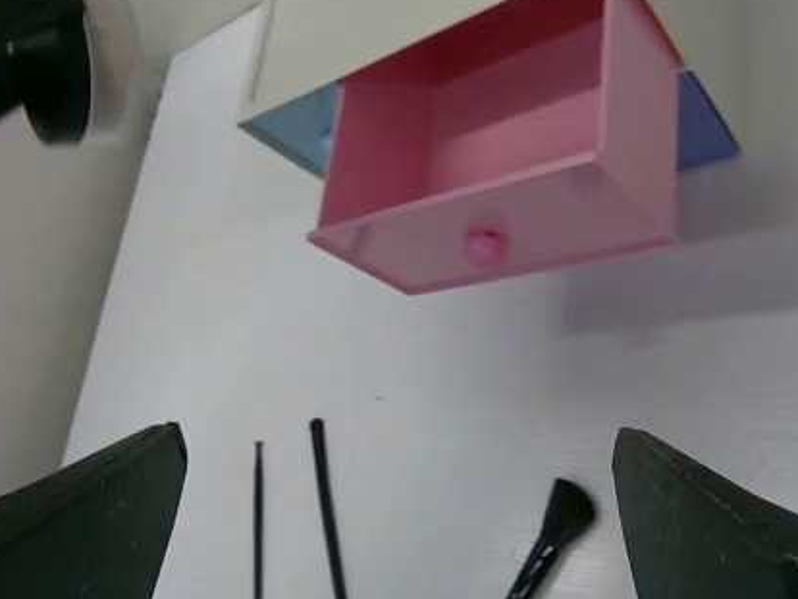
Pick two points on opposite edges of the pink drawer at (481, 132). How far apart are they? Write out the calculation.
Physical span: about 16.2 cm
Edges: (331, 164), (678, 92)
Apparent span = sqrt((678 - 331)^2 + (164 - 92)^2) = 354 px
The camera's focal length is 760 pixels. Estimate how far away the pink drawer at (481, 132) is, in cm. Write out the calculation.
Distance = focal length * physical span / apparent span = 760 * 16.2 / 354 = 34.8 cm
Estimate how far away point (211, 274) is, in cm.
70.0
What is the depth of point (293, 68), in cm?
40.4
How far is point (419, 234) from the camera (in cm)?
33.3
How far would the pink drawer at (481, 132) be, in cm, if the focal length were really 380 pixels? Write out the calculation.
Distance = focal length * physical span / apparent span = 380 * 16.2 / 354 = 17.4 cm
